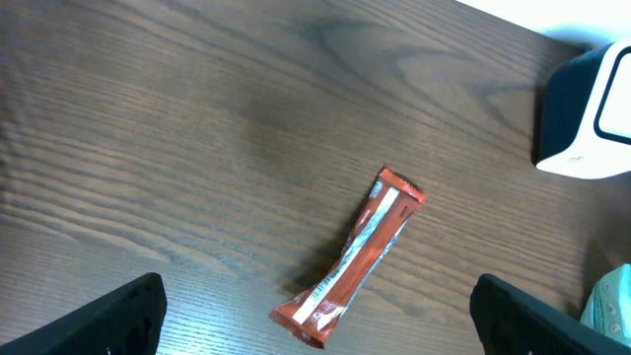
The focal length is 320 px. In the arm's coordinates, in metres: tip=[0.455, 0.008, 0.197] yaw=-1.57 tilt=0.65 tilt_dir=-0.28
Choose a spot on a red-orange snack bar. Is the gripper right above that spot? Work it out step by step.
Red-orange snack bar: pixel (310, 315)
Going straight down, the gripper lands at: (269, 251)
Offset right in the picture ≈ 0.032 m
Offset up in the picture ≈ -0.048 m
Picture right, in the arm's axes = (cos(yaw), sin(yaw)) = (cos(-1.57), sin(-1.57)) = (0.001, -1.000)
Picture up, in the arm's axes = (-sin(yaw), cos(yaw)) = (1.000, 0.001)
Move = offset right × picture right + offset up × picture up = 0.032 × (0.001, -1.000) + (-0.048) × (1.000, 0.001) = (-0.048, -0.032) m
Target = tip + move = (0.455, 0.008) + (-0.048, -0.032) = (0.407, -0.024) m
Length of the move = √((-0.048)² + (-0.032)²) = 0.058 m
Lined up (within 0.02 m)? 0.058 ≥ 0.02, so no
